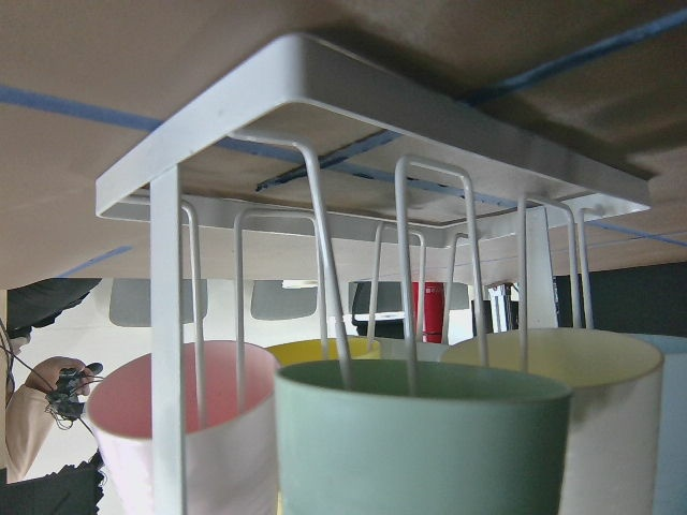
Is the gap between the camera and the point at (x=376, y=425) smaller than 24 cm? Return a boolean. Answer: true
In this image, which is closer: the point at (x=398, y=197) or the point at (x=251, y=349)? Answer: The closer one is the point at (x=398, y=197).
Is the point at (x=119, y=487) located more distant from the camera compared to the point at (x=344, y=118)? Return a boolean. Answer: true
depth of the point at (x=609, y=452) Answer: Estimated at 15.5 cm.
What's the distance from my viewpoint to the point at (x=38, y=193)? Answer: Depth: 20.9 cm.
